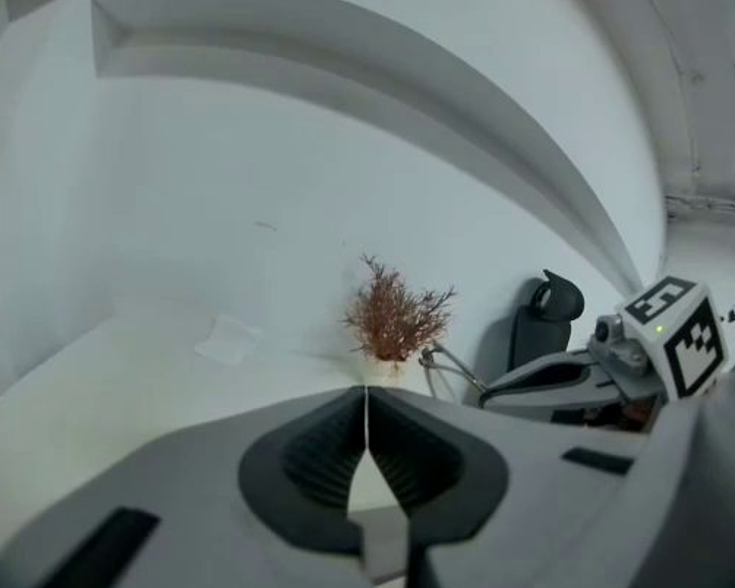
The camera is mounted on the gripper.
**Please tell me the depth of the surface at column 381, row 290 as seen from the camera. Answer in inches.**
Approximately 18.8 inches.

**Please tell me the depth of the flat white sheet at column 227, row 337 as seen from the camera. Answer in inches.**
Approximately 18.2 inches.

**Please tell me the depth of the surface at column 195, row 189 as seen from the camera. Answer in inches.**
Approximately 14.4 inches.

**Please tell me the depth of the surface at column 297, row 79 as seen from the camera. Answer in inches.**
Approximately 14.0 inches.

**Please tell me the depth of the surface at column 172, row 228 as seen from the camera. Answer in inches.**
Approximately 14.6 inches.

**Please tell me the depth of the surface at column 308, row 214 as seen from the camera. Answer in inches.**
Approximately 17.8 inches.

